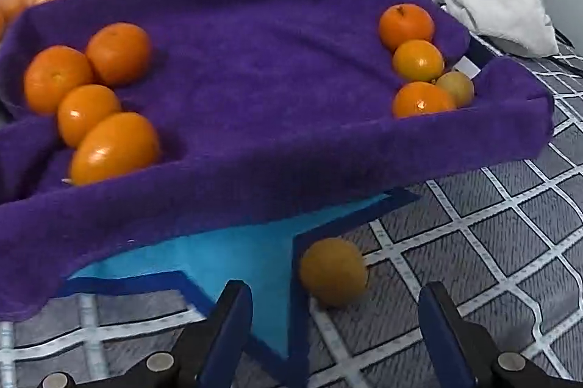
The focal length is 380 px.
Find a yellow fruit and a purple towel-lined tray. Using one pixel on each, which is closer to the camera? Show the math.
Yellow fruit: pixel (332, 271), depth ≈ 13.1 cm
Purple towel-lined tray: pixel (250, 75), depth ≈ 21.8 cm
Depths: 13.1 < 21.8
Closer to the camera: yellow fruit
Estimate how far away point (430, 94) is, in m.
0.196
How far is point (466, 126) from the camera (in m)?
0.186
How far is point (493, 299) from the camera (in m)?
0.154
